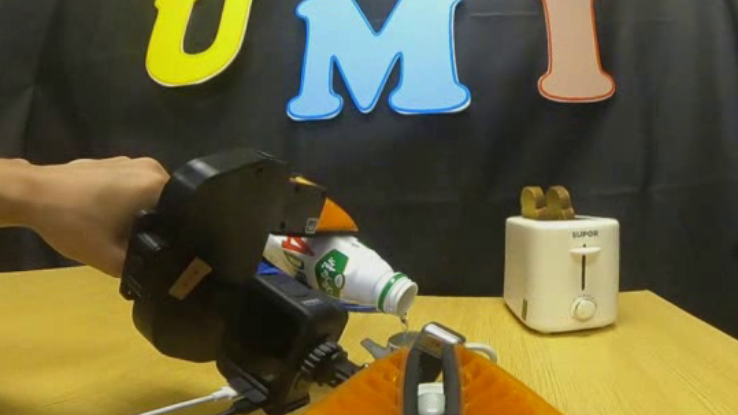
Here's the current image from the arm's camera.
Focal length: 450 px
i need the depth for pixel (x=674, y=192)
Maybe 641 millimetres.
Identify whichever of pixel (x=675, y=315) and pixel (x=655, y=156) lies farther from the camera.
Farther: pixel (x=655, y=156)
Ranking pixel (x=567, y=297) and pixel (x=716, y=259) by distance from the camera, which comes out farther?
Pixel (x=716, y=259) sits farther back.
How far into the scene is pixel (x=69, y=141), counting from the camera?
Roughly 878 millimetres from the viewpoint.
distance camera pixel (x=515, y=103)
About 729 millimetres from the camera.
